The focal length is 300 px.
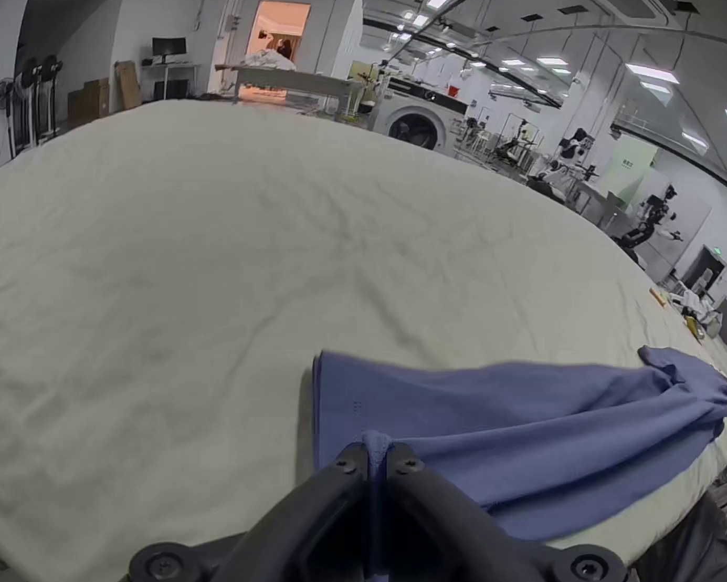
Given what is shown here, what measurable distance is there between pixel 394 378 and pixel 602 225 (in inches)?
247.68

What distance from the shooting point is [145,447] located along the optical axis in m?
0.107

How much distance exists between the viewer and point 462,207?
516mm

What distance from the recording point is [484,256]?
37.4 cm

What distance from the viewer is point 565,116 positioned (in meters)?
5.214

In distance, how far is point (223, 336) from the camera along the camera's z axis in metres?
0.173

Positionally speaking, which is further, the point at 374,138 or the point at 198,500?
the point at 374,138

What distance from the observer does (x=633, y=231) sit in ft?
10.078

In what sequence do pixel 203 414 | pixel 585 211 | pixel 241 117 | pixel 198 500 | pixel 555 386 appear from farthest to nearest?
pixel 585 211 > pixel 241 117 > pixel 555 386 > pixel 203 414 > pixel 198 500

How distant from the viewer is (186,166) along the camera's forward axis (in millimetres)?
357

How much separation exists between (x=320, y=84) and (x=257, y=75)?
0.427 m

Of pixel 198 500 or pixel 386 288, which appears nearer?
pixel 198 500

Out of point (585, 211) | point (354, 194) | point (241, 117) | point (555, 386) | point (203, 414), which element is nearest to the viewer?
point (203, 414)

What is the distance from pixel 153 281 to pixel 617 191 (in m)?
6.164

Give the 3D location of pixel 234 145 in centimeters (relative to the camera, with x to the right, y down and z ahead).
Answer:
(-23.1, -26.4, 46.8)

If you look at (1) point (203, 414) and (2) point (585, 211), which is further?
(2) point (585, 211)

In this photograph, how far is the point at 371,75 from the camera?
19.849 ft

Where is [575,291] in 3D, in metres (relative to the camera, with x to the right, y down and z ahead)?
(0.339, -0.006, 0.399)

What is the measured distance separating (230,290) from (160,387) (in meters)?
0.089

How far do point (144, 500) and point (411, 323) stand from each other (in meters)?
0.211

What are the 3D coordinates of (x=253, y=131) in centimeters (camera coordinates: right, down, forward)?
(-24.5, -35.8, 58.0)

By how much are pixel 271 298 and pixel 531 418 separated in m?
0.207

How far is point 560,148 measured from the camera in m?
3.972
